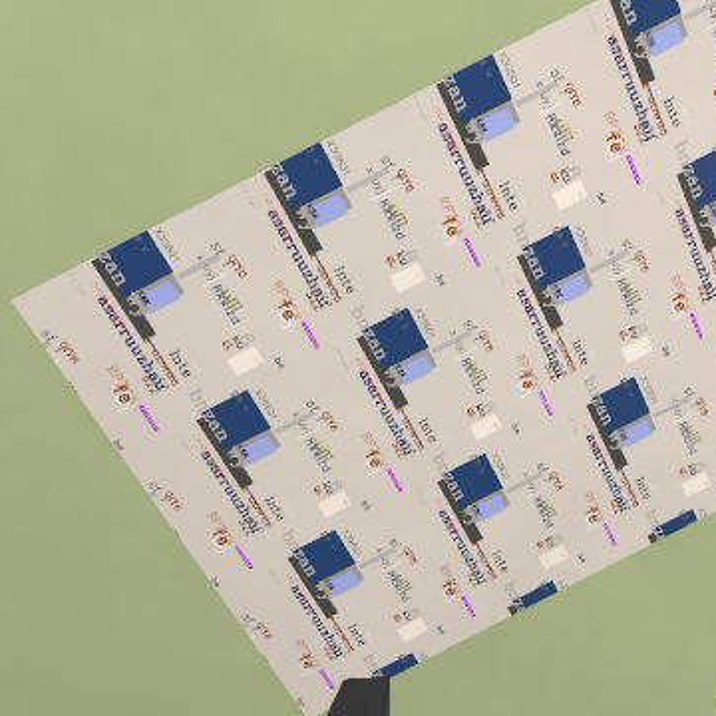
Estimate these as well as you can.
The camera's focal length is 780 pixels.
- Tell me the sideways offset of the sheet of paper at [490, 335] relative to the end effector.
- Left by 0.009 meters.
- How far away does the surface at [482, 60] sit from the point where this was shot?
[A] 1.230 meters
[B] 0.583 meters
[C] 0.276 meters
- C
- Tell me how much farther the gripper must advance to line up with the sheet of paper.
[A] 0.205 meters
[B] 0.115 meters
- A
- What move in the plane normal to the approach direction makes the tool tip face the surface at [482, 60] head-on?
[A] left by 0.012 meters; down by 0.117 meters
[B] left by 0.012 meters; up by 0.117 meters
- B
